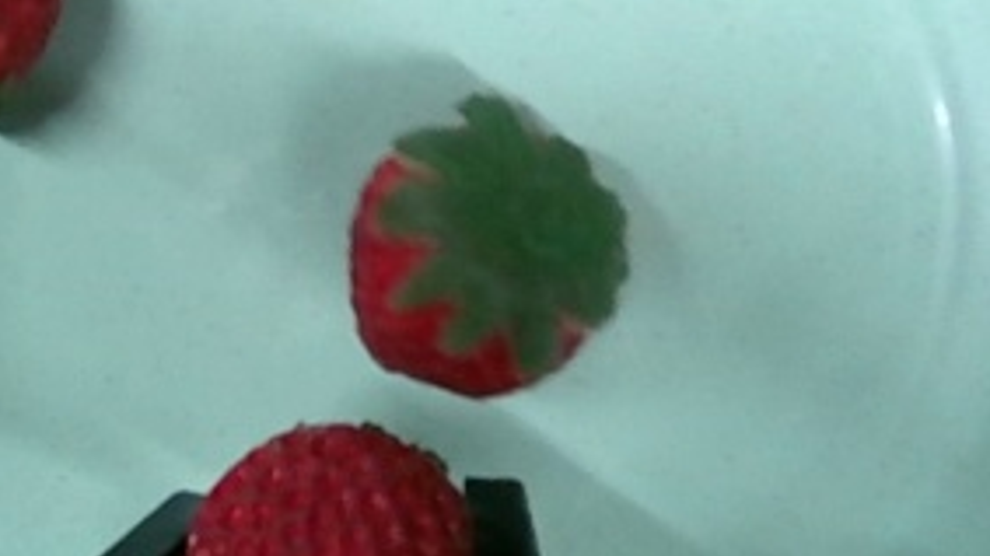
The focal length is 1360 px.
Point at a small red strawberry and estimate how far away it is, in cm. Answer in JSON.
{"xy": [491, 236], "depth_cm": 14.3}
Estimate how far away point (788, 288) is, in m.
0.163
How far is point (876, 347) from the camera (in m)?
0.162
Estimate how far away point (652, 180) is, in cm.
16.3
